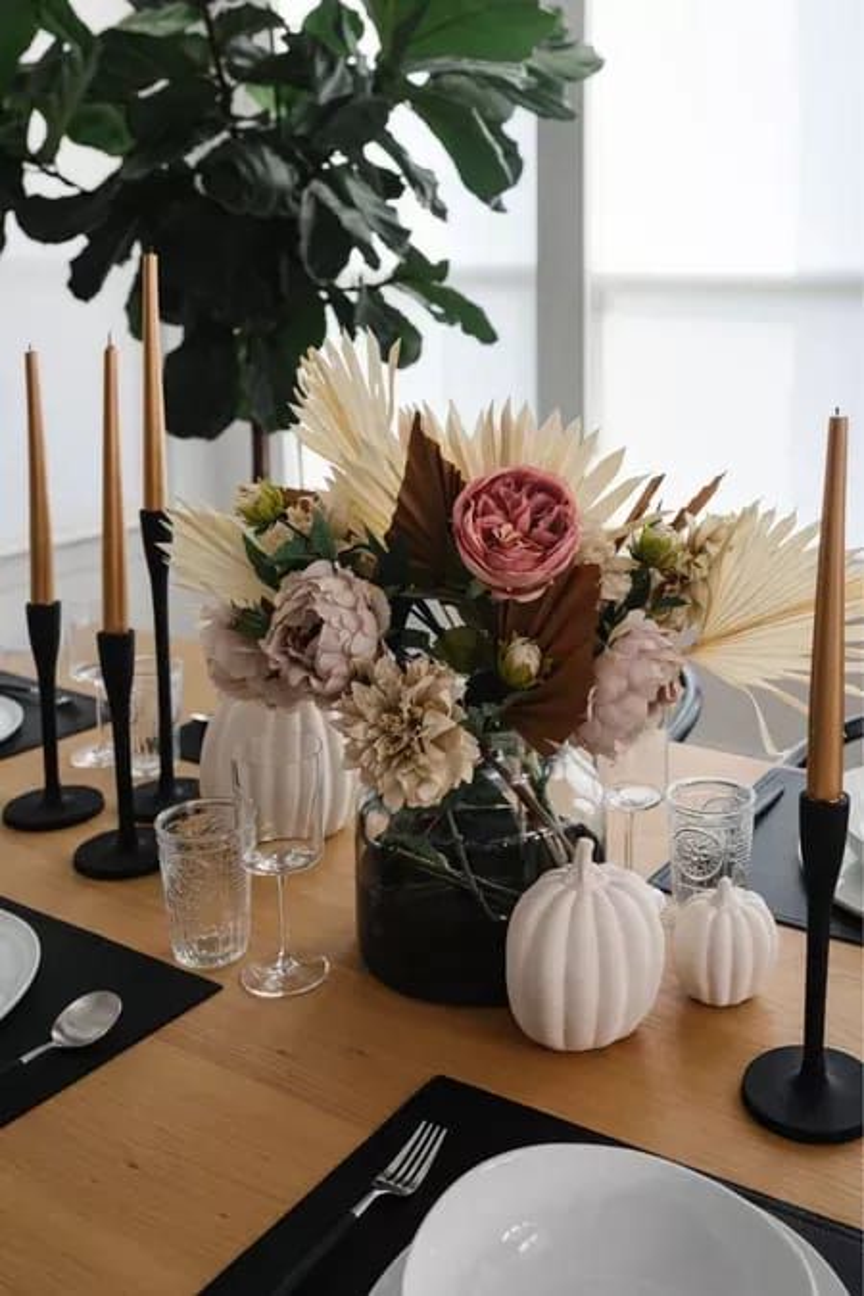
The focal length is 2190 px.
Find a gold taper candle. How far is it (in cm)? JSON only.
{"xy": [830, 626], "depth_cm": 134.3}
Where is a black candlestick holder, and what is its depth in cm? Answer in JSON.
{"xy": [162, 651], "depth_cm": 184.5}
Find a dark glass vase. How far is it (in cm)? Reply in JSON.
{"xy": [448, 897], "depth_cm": 151.9}
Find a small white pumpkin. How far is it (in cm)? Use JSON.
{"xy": [584, 955], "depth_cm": 144.2}
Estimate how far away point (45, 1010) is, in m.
1.524
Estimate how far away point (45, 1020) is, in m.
1.513
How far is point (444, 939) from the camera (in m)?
1.523
